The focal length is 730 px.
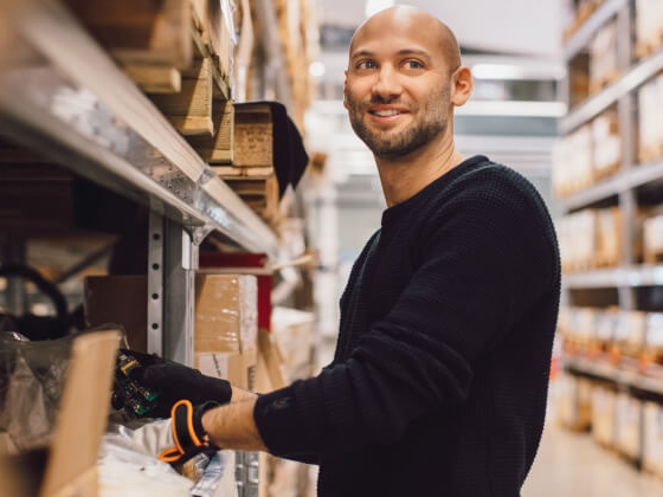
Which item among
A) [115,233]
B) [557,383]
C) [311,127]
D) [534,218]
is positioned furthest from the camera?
[557,383]

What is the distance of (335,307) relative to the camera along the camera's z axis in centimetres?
1692

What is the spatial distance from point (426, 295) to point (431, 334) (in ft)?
0.25

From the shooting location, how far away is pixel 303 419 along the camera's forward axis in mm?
1352

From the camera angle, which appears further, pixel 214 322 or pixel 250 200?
pixel 250 200

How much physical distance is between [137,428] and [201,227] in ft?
1.91

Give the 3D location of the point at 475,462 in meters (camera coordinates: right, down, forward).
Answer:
(0.31, 0.46, 1.56)

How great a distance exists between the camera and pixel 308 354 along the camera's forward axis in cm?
479

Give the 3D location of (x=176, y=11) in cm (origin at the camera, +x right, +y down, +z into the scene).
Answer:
(-22, -34, 104)

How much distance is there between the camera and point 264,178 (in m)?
2.28

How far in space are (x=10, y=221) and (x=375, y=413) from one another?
2819 millimetres

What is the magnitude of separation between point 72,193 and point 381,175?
1491 millimetres

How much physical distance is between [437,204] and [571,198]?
7.55m

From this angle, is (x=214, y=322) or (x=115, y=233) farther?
(x=115, y=233)

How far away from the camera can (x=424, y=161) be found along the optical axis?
73.6 inches

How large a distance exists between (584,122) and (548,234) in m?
7.65

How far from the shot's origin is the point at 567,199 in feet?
29.0

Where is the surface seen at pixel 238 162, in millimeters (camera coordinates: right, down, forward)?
(-284, -262, 2232)

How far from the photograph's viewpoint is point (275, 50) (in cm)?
407

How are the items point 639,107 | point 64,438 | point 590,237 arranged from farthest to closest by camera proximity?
point 590,237, point 639,107, point 64,438

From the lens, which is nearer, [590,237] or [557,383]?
[590,237]

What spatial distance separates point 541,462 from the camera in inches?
261

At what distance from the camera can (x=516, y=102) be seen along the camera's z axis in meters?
14.8
